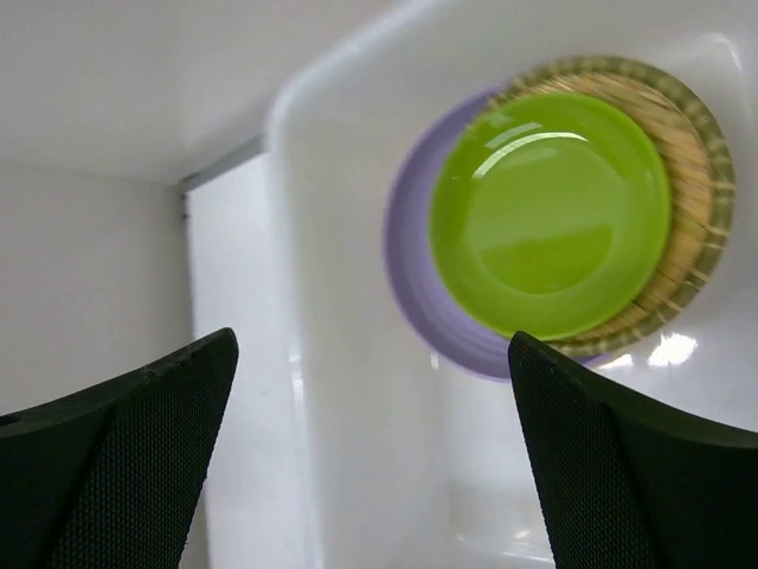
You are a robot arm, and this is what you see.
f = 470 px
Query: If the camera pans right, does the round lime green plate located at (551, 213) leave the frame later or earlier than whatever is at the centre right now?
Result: later
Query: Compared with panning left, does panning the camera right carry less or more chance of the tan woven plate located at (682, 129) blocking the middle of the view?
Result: more
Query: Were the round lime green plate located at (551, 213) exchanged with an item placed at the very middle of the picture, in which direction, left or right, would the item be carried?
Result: right
